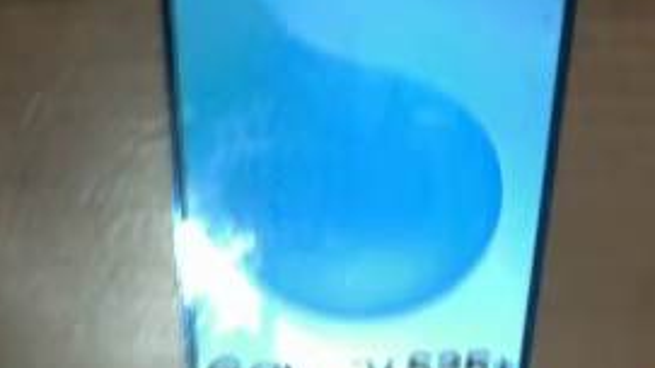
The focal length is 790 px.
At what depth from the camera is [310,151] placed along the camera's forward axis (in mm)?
150

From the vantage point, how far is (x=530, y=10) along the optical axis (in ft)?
0.462

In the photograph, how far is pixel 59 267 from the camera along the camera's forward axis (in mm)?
167

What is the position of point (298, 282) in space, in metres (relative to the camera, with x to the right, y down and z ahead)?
(-0.006, 0.020, 0.162)

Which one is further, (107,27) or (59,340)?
(59,340)

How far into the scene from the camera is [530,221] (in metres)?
0.161

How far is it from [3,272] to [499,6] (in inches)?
4.53

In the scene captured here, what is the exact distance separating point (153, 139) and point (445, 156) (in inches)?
2.28

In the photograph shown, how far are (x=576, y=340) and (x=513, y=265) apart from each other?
35mm

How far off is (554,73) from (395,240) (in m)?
0.045

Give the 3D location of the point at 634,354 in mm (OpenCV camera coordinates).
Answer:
(72, 40, 190)

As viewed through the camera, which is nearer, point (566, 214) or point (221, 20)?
point (221, 20)

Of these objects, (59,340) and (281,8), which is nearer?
(281,8)

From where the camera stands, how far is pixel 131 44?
14.8 cm

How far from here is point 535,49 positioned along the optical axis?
0.144 m

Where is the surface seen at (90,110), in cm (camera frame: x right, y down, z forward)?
(-4.7, -1.5, 15.2)

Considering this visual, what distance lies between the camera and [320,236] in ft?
0.517

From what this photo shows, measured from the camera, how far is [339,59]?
142 mm

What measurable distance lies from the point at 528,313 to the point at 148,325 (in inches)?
3.26

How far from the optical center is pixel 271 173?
151 mm
